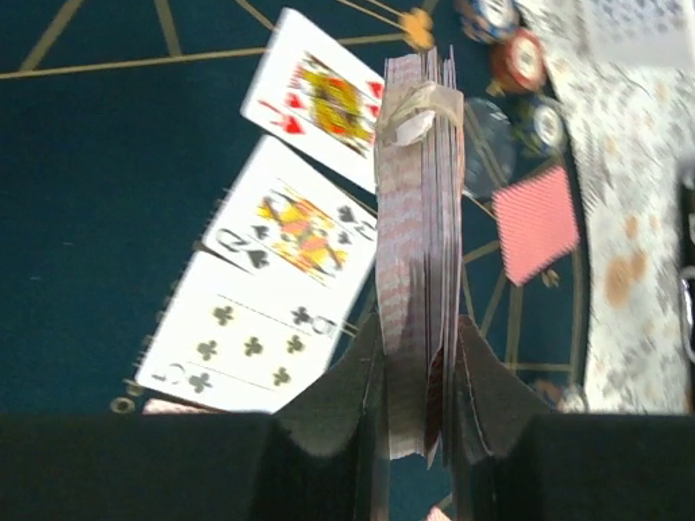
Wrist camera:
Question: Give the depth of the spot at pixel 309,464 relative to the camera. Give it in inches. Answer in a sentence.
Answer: That's 1.6 inches.

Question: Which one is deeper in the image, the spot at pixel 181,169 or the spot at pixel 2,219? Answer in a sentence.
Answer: It's the spot at pixel 181,169.

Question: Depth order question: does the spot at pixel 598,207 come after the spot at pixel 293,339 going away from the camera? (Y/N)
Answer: Y

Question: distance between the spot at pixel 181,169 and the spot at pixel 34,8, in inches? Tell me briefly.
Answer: approx 3.1 inches

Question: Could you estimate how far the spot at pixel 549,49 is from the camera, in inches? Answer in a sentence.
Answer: It's roughly 16.7 inches from the lens.

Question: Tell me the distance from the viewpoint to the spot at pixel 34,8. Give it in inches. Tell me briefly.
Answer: Maybe 9.2 inches.

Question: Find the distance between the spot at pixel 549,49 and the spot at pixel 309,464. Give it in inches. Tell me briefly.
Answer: Straight line: 17.8 inches.

